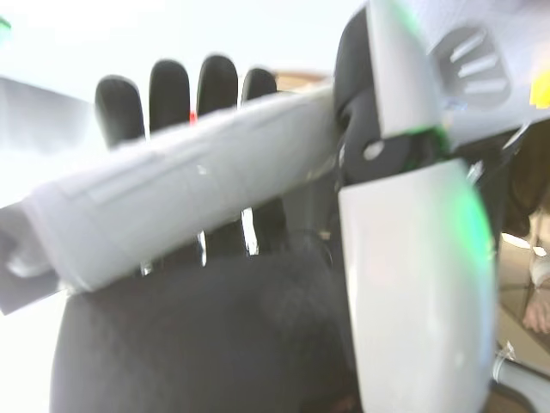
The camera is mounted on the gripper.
Along the camera's viewing axis, the spot at pixel column 490, row 207 is 79.1 cm out.
The distance from the camera to the spot at pixel column 537, row 213 is 91.1 cm.
The distance from the camera to the spot at pixel column 538, row 213 comes out to 90.8 cm.
The range from the camera to the spot at pixel column 499, row 207 is 79.6 cm.
The depth of the spot at pixel column 523, row 224 is 95.4 cm.
Seen from the camera, the spot at pixel column 515, row 83 lies at a depth of 23.4 cm.
In the real scene, the spot at pixel column 499, row 207 and the spot at pixel column 523, row 224 are separated by 28.4 cm, point to point.
Measured in 3D, the distance from the spot at pixel column 515, row 83 to the spot at pixel column 490, row 207 is 70.3 cm.
